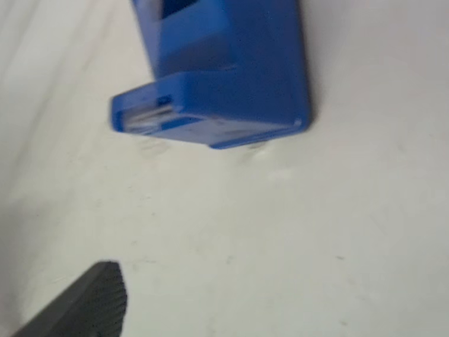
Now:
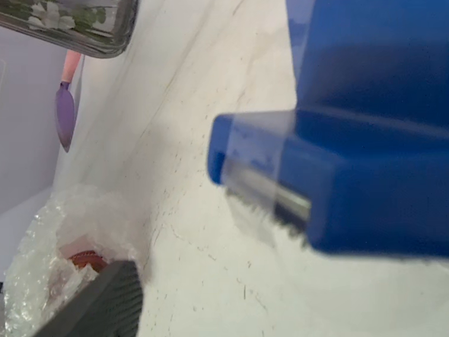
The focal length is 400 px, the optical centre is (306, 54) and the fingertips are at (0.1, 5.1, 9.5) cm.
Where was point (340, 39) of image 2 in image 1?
[175, 43]
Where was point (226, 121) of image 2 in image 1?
[119, 95]
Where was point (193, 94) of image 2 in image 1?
[53, 151]
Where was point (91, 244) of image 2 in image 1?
out of view
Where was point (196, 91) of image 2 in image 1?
[55, 146]
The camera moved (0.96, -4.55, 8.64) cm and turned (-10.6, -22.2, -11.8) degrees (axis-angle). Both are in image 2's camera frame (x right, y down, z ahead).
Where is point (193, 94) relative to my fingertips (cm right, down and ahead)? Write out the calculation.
Match in image 1: (53, 151)
Lens distortion: small
With the camera's turn undone = (53, 151) rotated by (10.6, 22.2, 11.8) degrees = (232, 36)
Disparity in y = 36 - 94 = -58 px
Pixels from centre = 36 - 54 = -18 px
Depth = (focal length * move down - pixels from centre * move ahead) / disparity = (400 * (-4.55) - (-18) * 8.64) / (-58) = (-1820 - (-155.52)) / (-58) = -1664.48 / (-58) = 28.7 cm
Right of the camera ≈ -8.0 cm
Down from the camera ≈ 2.7 cm
From the fingertips = (right, down, depth) - fingertips = (-8.0, 2.7, 28.7) - (0.1, 5.1, 9.5) = (-8.1, -2.4, 19.2) cm
Between the fingers? no
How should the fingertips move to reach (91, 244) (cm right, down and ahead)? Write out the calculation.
Match in image 1: out of view, so can't triangulate
Depth ≈ 28.7 cm
Right of the camera ≈ -15.4 cm
Down from the camera ≈ 12.7 cm
From the fingertips = (right, down, depth) - fingertips = (-15.4, 12.7, 28.7) - (0.1, 5.1, 9.5) = (-15.5, 7.6, 19.2) cm
Between the fingers? no
